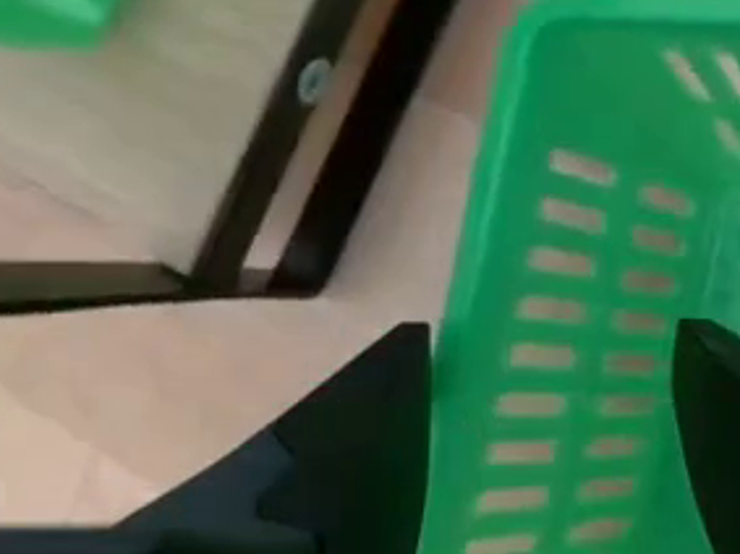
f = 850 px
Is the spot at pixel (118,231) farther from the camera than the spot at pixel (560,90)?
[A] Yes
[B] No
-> A
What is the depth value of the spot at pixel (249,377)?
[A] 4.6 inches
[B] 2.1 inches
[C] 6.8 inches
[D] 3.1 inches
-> C
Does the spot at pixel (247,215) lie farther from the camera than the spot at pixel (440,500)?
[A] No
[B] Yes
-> B
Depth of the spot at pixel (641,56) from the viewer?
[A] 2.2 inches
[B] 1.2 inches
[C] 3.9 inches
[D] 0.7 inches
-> C
